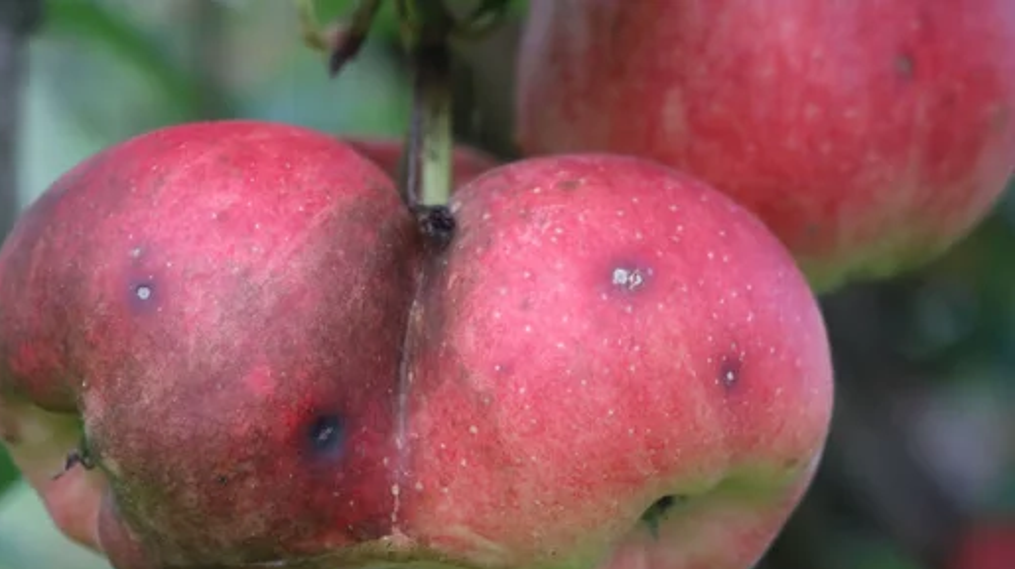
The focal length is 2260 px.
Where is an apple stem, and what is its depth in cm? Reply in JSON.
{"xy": [430, 126], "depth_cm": 30.2}
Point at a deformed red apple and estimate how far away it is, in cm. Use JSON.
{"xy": [406, 375], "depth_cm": 28.3}
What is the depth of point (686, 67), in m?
0.318
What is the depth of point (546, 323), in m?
0.272
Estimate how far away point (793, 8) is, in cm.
31.4
